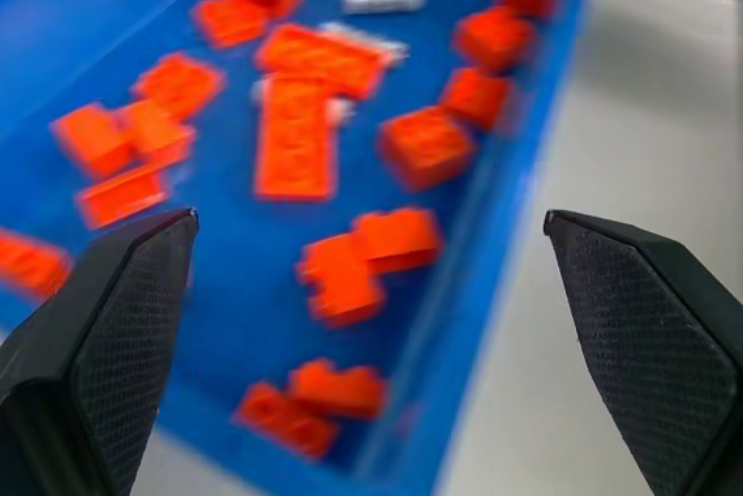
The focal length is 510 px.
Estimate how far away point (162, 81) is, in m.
0.244
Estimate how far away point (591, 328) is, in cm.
8.7
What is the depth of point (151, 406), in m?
0.075
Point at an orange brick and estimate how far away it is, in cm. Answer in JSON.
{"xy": [428, 150], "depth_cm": 22.1}
